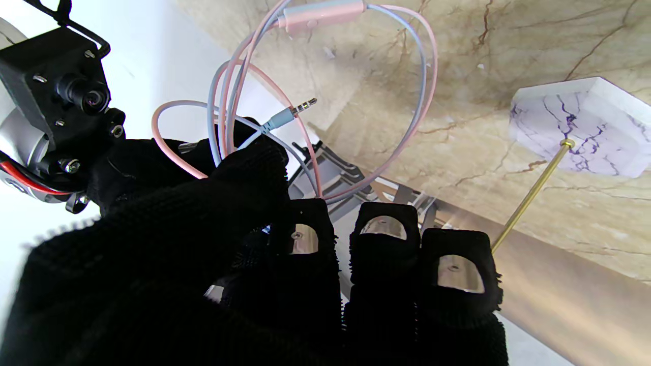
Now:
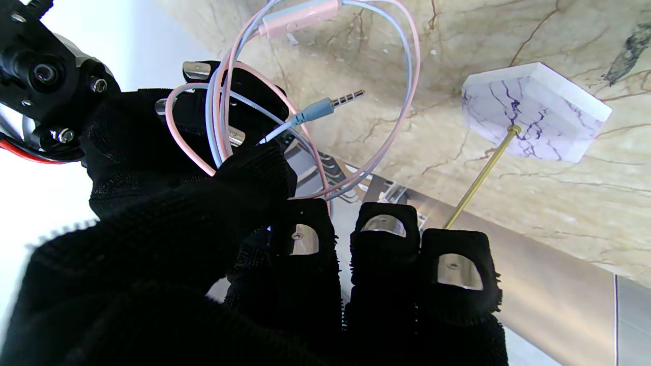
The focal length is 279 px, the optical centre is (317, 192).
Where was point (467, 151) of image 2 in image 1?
[508, 163]
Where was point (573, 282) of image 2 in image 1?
[622, 301]
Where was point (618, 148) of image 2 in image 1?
out of view
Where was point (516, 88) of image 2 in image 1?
[574, 102]
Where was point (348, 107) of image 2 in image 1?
[379, 118]
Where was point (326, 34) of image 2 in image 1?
[365, 49]
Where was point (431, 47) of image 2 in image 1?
[479, 61]
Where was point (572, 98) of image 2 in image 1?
[636, 113]
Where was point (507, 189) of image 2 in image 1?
[551, 202]
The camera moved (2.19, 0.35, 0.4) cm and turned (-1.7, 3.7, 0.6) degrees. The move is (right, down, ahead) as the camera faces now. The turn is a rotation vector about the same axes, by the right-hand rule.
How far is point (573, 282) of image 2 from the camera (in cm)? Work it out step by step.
Same point in image 1: (622, 301)
Lens distortion: too large to triangulate
Depth ≈ 38.8 cm
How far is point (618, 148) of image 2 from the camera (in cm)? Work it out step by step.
Same point in image 1: out of view, so can't triangulate
Depth ≈ 18.3 cm
